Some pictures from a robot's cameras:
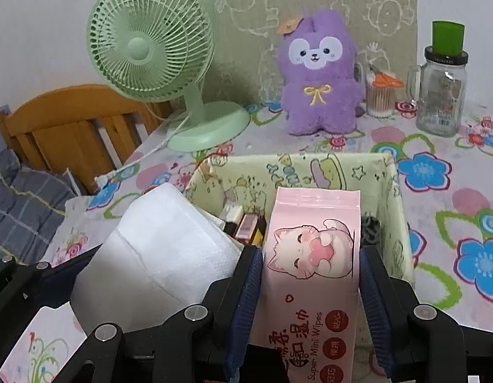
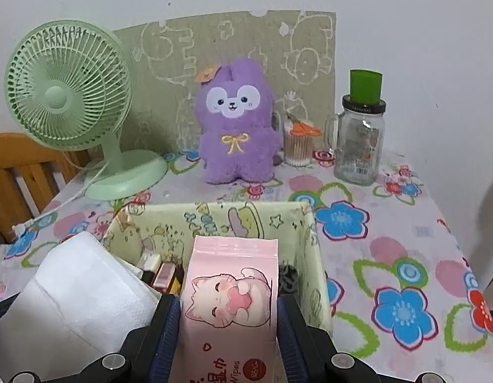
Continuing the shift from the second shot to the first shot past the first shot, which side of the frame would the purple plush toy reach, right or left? right
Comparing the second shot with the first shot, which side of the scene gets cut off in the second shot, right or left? left
